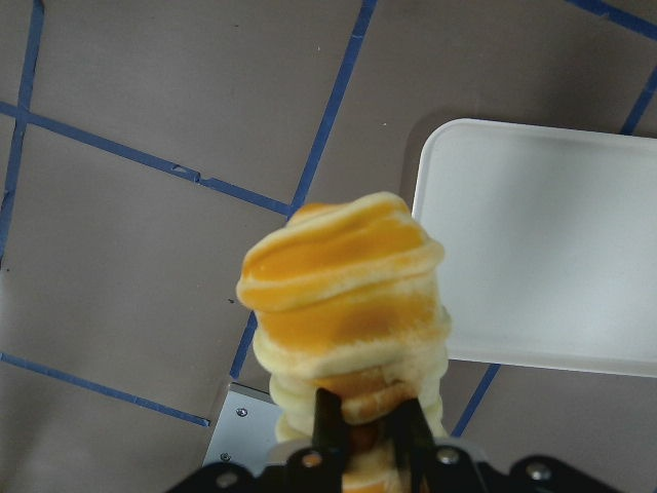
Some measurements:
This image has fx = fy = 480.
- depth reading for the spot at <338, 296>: 5.9 inches
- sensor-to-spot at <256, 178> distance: 16.3 inches
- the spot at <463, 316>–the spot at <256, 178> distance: 9.0 inches
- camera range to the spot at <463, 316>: 17.6 inches
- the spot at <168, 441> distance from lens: 19.7 inches
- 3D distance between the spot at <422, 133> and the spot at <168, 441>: 15.8 inches
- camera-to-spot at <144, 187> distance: 16.5 inches
